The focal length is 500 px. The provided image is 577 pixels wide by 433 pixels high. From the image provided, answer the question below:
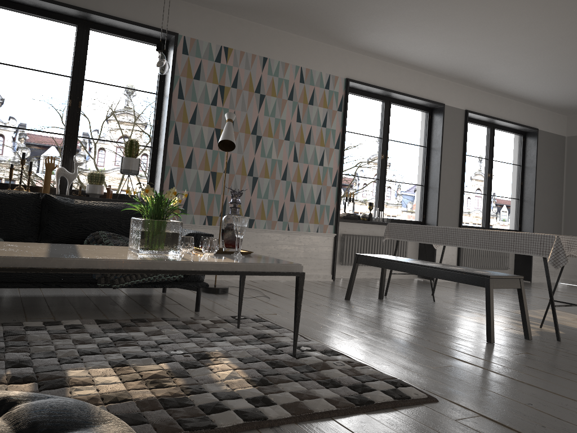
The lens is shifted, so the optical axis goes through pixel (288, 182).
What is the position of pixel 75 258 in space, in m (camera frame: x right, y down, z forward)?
(-0.89, 0.32, 2.09)

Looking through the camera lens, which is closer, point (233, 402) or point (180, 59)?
point (233, 402)

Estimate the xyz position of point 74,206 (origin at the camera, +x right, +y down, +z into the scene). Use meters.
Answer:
(-1.63, 0.18, 3.79)

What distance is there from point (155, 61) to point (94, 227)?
1777mm

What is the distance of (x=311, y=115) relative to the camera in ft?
20.5

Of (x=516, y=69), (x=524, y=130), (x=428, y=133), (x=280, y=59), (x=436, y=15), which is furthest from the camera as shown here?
(x=524, y=130)

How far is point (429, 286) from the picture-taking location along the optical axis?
21.7ft

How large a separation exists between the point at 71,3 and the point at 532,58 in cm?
539

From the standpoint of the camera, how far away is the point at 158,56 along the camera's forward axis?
254cm

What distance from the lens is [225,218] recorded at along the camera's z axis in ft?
9.95

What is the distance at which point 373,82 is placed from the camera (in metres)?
6.76

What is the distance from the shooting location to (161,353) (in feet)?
8.23

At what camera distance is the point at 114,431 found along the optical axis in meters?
0.90

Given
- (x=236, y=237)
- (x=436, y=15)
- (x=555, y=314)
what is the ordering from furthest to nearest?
(x=436, y=15)
(x=555, y=314)
(x=236, y=237)

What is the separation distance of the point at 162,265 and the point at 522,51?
550 centimetres

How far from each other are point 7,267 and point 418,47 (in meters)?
5.47

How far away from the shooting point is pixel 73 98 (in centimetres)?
502

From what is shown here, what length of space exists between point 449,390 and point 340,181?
4191 mm

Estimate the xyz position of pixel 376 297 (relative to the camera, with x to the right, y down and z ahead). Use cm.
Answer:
(91, 119, 516)

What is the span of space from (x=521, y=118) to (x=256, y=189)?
514cm

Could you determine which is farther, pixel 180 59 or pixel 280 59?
pixel 280 59

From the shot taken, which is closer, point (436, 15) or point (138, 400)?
point (138, 400)

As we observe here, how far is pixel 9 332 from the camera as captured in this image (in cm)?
265
